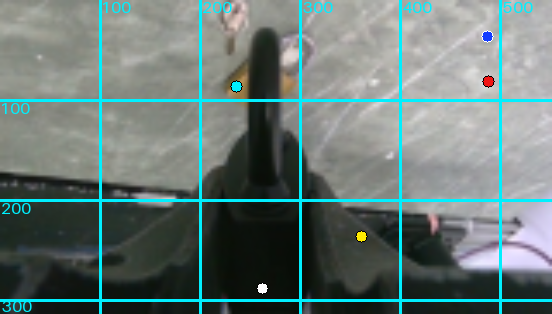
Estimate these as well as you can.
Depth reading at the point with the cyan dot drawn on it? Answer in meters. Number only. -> 0.254
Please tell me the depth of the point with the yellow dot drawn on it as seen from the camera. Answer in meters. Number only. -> 0.090
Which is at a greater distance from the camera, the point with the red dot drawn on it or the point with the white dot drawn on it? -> point with the red dot drawn on it
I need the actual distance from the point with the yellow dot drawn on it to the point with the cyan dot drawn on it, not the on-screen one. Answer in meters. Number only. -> 0.179
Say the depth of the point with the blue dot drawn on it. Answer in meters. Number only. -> 0.328
